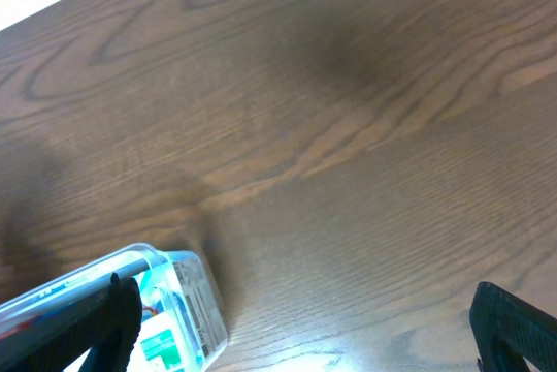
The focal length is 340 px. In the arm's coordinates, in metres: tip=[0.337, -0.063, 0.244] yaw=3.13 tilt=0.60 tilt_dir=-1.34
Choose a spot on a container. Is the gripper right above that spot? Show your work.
Container: at (183, 336)
Going straight down, the gripper lands at: (346, 257)
Offset right in the picture ≈ -0.140 m
Offset up in the picture ≈ -0.067 m
Picture right, in the arm's axes = (cos(yaw), sin(yaw)) = (cos(3.13), sin(3.13)) = (-1.000, 0.012)
Picture up, in the arm's axes = (-sin(yaw), cos(yaw)) = (-0.012, -1.000)
Move = offset right * picture right + offset up * picture up = -0.140 * (-1.000, 0.012) + (-0.067) * (-0.012, -1.000) = (0.141, 0.065) m
Goal = tip + move = (0.337, -0.063) + (0.141, 0.065) = (0.478, 0.002) m
Length of the move = sqrt(0.141^2 + 0.065^2) = 0.155 m
Lined up (within 0.02 m)? 0.155 >= 0.02, so no
